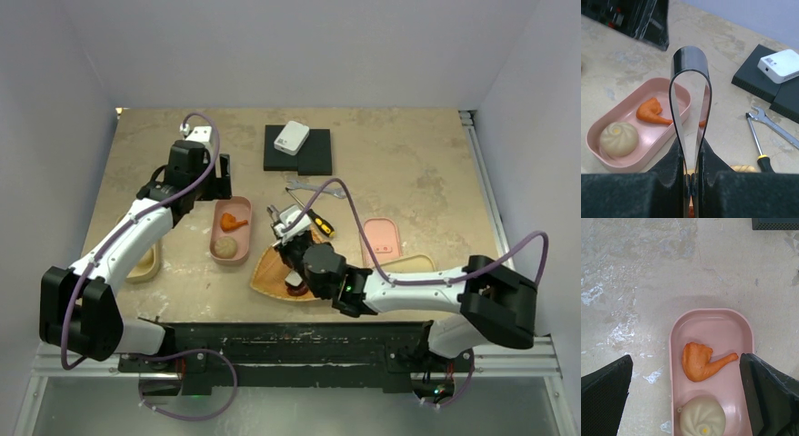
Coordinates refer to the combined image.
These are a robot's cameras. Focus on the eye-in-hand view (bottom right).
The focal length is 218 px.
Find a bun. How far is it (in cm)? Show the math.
Position in the image: (702, 424)
Opposite edges: (680, 418), (725, 418)
Apparent size = 725 - 680 = 45 px
Real size: about 5.6 cm
Depth = focal length * real size / apparent size = 218 * 5.6 / 45 = 27.1 cm
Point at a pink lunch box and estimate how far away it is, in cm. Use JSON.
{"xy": [711, 322], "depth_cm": 29.4}
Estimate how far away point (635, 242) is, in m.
0.291
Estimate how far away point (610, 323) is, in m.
0.285
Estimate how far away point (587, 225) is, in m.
0.286
